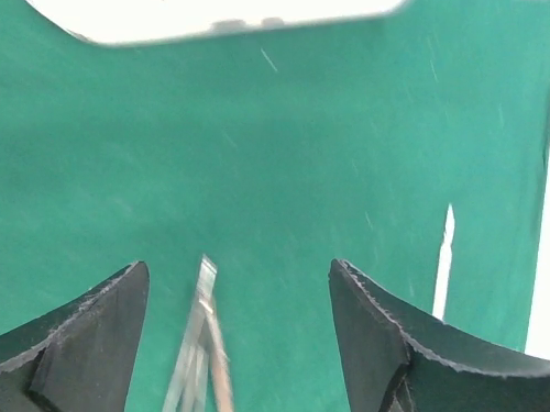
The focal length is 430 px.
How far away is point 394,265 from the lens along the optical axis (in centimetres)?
34.7

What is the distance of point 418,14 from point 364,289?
267 millimetres

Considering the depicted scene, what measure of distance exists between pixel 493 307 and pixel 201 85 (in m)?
0.332

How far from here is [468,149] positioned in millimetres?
354

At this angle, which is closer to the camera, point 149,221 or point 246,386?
point 149,221

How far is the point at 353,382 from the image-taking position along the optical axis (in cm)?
11.8

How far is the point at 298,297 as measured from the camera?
12.48 inches

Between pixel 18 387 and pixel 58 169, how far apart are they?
0.195 meters

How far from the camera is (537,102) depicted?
374mm

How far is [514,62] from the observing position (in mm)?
355

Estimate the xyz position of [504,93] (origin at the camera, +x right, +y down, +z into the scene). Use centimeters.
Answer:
(19.1, -9.4, 35.7)

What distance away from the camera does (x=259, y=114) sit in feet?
0.908

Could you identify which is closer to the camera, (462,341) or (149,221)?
(462,341)

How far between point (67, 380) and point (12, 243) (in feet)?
0.607

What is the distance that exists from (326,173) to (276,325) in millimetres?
116

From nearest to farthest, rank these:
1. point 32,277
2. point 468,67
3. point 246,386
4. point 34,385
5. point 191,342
1. point 34,385
2. point 32,277
3. point 191,342
4. point 246,386
5. point 468,67

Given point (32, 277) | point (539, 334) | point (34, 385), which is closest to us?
point (34, 385)

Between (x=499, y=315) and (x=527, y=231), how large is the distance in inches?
3.29

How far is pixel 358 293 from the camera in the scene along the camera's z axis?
4.36 inches

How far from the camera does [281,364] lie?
1.057 feet

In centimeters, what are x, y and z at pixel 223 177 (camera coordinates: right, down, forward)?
(-3.3, -1.9, 27.6)

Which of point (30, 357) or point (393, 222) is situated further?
point (393, 222)

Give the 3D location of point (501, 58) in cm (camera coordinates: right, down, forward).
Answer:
(18.4, -12.0, 34.9)
